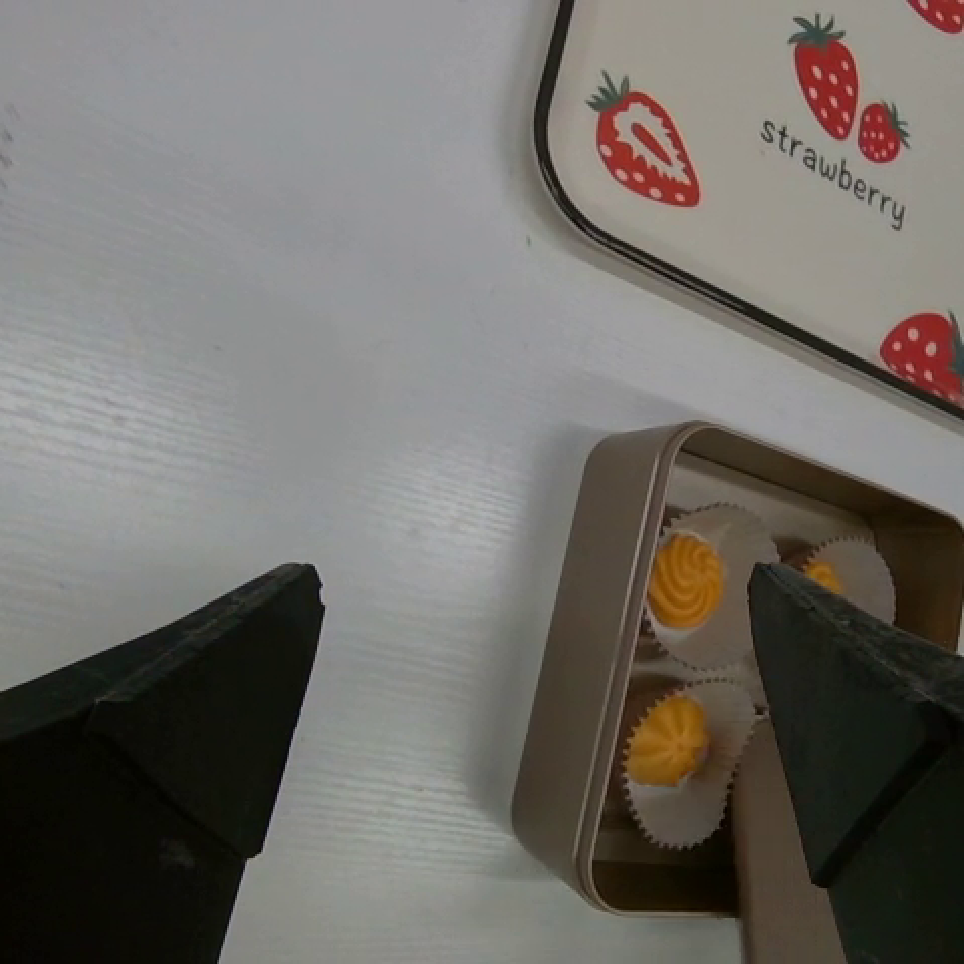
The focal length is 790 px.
(1) gripper to the strawberry tray at x=842, y=169: go left or go right?
Solution: Right for the strawberry tray at x=842, y=169.
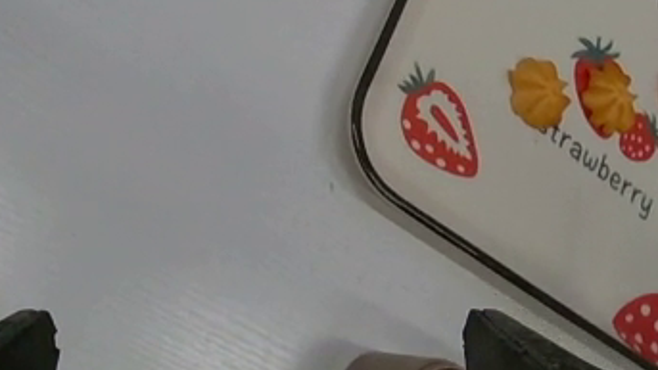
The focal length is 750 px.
(2) gripper to the strawberry-printed tray at x=637, y=211: go left or go right?
Solution: Right for the strawberry-printed tray at x=637, y=211.
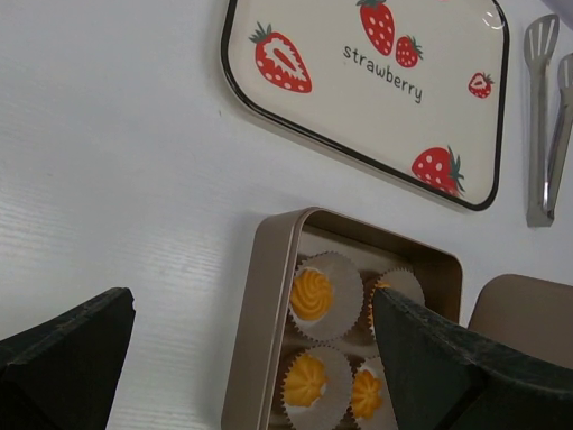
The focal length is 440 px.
(3) gripper to the tray at x=322, y=56: go left or go right?
Solution: Right for the tray at x=322, y=56.
